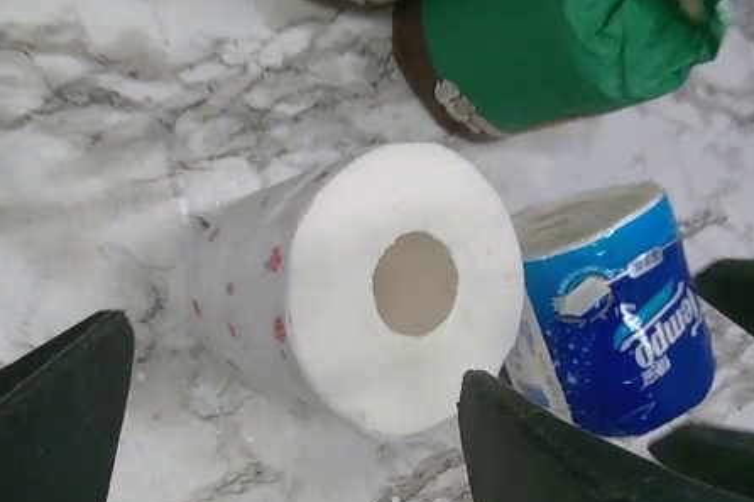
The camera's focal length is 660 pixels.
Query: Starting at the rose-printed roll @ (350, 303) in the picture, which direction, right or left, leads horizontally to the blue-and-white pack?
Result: right
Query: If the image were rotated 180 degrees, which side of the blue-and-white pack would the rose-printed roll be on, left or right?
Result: right
